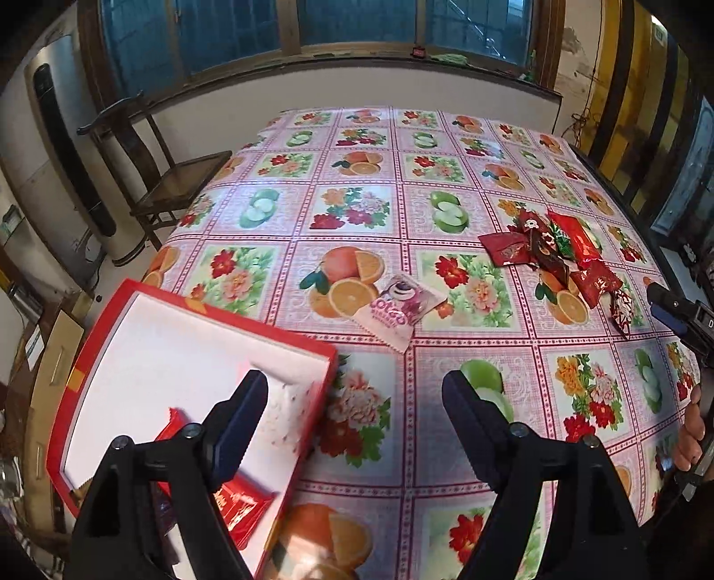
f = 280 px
red box position in the image: (x=196, y=339)
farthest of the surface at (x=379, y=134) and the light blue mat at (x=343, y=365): Not in the image
the surface at (x=415, y=456) depth from viewpoint: 16.5 centimetres
